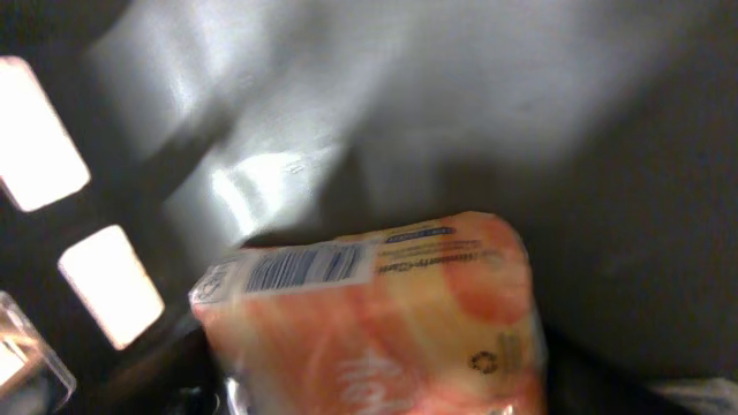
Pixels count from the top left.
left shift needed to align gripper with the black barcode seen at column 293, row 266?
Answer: yes
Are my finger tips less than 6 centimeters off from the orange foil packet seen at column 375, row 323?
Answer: yes
